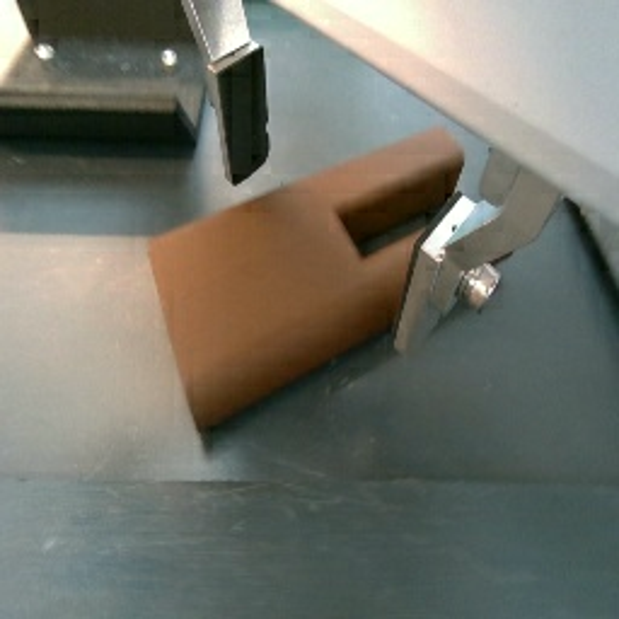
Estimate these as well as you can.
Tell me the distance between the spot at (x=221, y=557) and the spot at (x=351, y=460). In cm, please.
Looks like 5.9 cm.
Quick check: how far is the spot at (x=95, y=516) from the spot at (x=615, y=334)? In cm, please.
Straight line: 21.5 cm.
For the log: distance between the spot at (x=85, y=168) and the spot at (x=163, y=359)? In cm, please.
Around 10.6 cm.
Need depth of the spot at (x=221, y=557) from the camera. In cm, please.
About 9.7 cm from the camera.
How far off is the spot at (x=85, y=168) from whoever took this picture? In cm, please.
Looks like 20.3 cm.
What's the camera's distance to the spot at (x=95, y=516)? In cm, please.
Looks like 10.8 cm.
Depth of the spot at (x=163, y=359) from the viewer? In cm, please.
Approximately 15.5 cm.
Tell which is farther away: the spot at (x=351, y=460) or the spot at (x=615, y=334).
The spot at (x=615, y=334) is farther.
